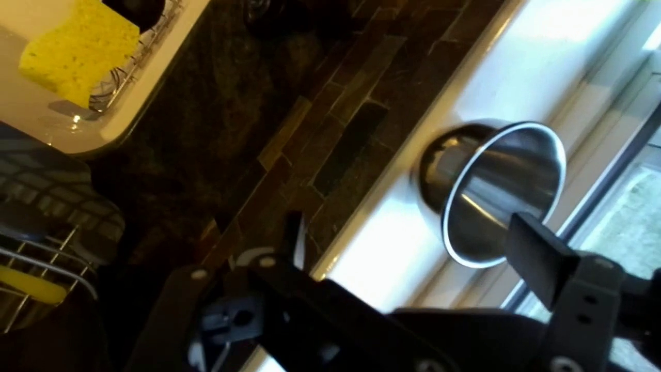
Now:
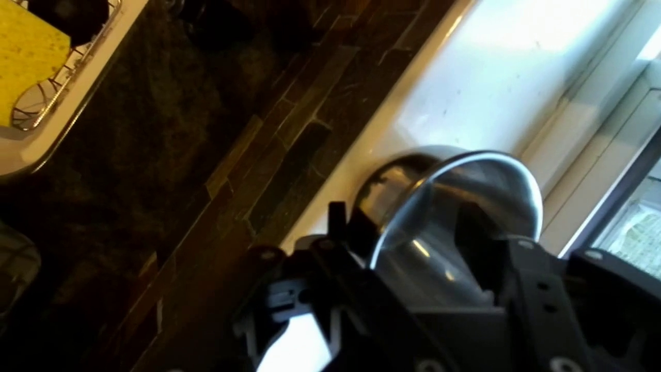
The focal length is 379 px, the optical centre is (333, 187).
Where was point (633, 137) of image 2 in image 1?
[639, 111]
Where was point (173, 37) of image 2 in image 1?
[234, 27]
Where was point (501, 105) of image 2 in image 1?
[535, 86]
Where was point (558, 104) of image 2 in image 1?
[578, 85]
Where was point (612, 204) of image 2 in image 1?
[620, 165]
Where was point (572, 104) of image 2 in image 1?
[590, 86]
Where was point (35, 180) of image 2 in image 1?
[117, 155]
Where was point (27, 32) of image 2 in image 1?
[104, 24]
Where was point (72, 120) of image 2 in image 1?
[148, 102]
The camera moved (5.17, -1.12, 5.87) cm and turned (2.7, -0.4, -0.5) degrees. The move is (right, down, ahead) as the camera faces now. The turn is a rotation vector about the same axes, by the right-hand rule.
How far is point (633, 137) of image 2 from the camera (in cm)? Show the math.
Same point in image 1: (639, 111)
Lens distortion: small
With the camera's turn undone = (639, 111) rotated by (-2.7, 0.4, 0.5) degrees = (641, 132)
Shift in x = 641 - 633 = 8 px, too small to triangulate
Depth by eye ≈ 21.4 cm
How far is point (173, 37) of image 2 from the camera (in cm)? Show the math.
Same point in image 1: (234, 27)
Lens distortion: small
With the camera's turn undone = (234, 27) rotated by (-2.7, 0.4, 0.5) degrees = (240, 47)
Shift in x = 240 - 173 = 67 px
Pixels from centre = 240 - 333 = -93 px
Depth = (focal length · move right - pixels from centre · move ahead) / shift = (379 · 5.17 - (-93) · 5.87) / 67 = (1959.43 - (-545.91)) / 67 = 2505.34 / 67 = 37.4 cm
